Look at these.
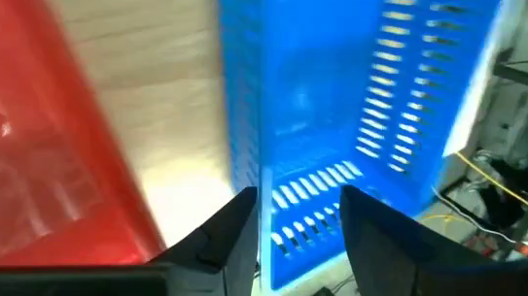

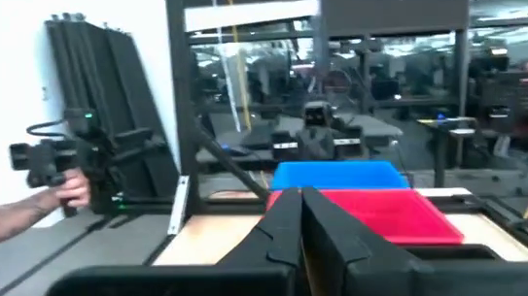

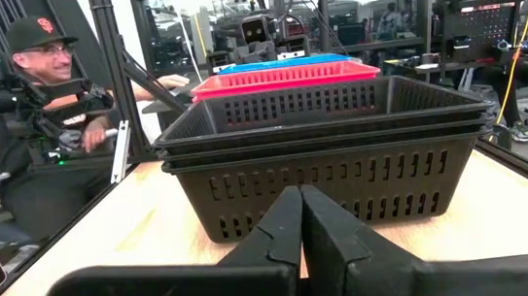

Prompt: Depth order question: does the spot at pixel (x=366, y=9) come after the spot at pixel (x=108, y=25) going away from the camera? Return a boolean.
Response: True

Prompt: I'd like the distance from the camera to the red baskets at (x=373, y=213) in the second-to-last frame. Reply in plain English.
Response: About 33.9 centimetres.

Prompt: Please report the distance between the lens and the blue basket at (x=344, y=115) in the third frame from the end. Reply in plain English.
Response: Roughly 20.4 centimetres.

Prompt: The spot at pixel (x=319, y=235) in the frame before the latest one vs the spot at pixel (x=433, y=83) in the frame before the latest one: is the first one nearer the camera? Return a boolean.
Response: True

